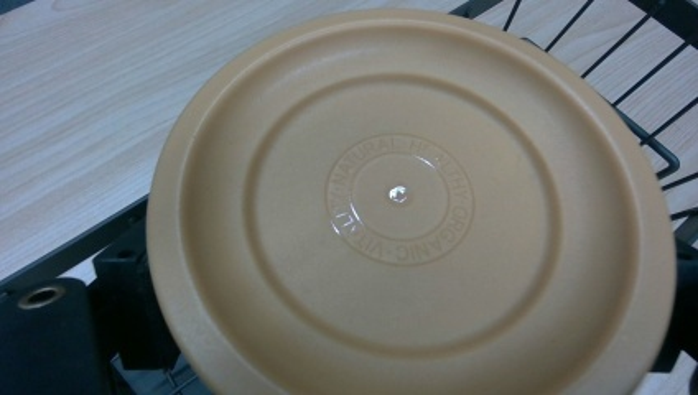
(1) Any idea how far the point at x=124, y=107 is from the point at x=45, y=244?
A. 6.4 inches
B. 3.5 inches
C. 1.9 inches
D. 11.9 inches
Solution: B
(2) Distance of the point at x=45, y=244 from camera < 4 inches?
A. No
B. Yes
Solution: A
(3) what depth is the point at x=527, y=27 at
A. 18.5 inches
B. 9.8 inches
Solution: B
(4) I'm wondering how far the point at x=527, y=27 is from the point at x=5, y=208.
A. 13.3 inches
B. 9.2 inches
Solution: A
